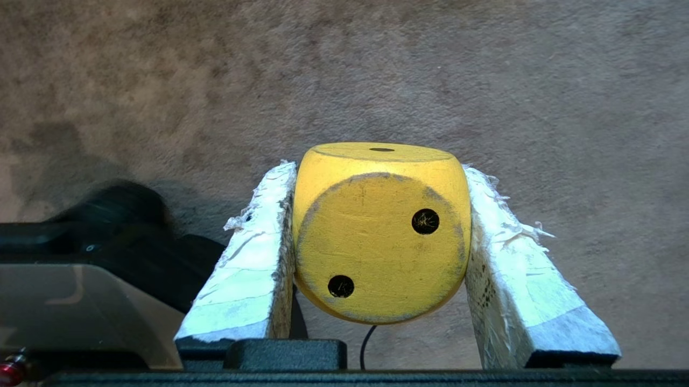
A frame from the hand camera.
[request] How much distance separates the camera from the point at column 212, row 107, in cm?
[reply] 48 cm.
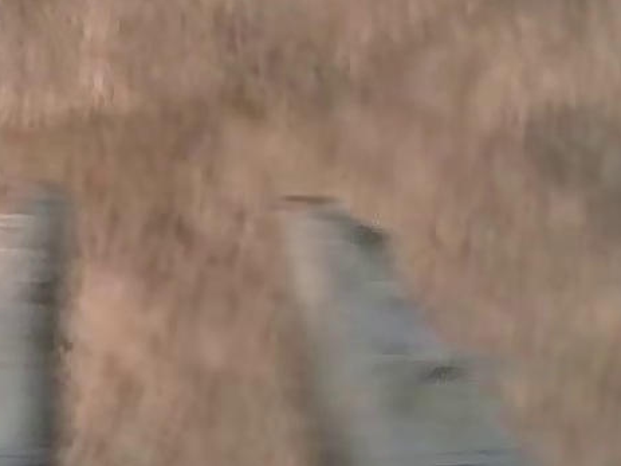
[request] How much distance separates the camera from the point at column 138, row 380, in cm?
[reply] 32 cm.
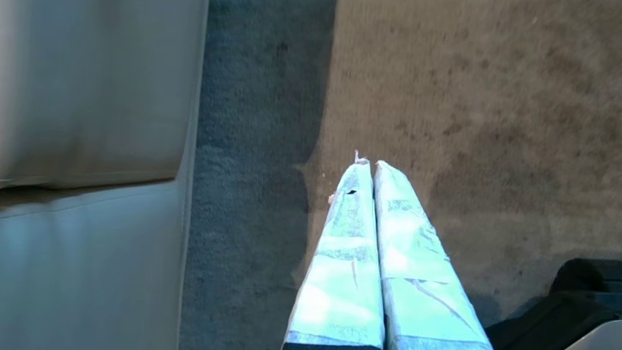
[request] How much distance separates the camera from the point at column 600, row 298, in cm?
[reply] 37 cm.
